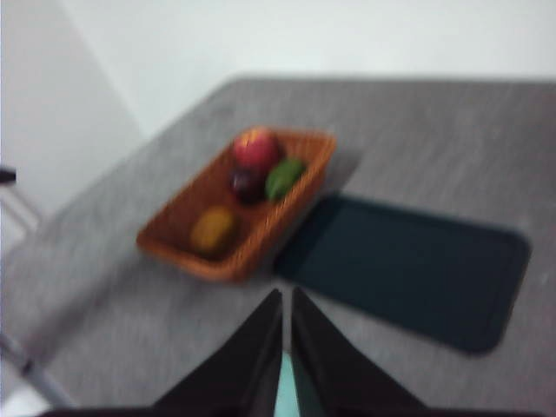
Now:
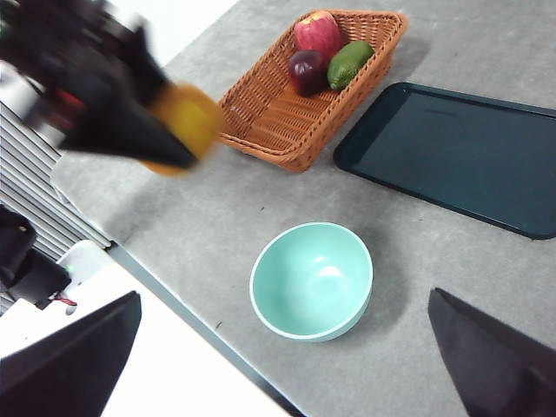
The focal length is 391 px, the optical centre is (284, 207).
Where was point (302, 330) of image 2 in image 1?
out of view
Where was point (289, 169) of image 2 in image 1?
[227, 281]
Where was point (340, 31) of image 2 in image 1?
[278, 148]
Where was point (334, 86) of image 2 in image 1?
[271, 199]
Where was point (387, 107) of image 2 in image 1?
[323, 217]
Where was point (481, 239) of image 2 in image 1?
[418, 354]
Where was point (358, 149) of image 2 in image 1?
[296, 259]
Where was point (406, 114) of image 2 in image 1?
[340, 224]
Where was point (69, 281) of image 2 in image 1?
out of view
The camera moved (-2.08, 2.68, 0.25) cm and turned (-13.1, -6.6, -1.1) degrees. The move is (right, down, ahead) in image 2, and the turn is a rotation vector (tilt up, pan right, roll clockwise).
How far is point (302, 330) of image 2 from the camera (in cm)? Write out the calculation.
Match in image 1: out of view, so can't triangulate
Depth: about 37.0 cm
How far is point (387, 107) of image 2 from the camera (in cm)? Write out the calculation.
Match in image 1: (323, 217)
Lens distortion: small
Corrected for the turn = (323, 217) rotated by (13.1, 6.6, 1.1) degrees = (371, 127)
Parallax in y = 127 - 107 = 20 px
Pixels from centre = 127 - 207 = -80 px
Depth = (focal length * move down - pixels from centre * move ahead) / parallax = (391 * 2.68 - (-80) * 0.25) / 20 = (1047.88 - (-20)) / 20 = 1067.88 / 20 = 53.4 cm
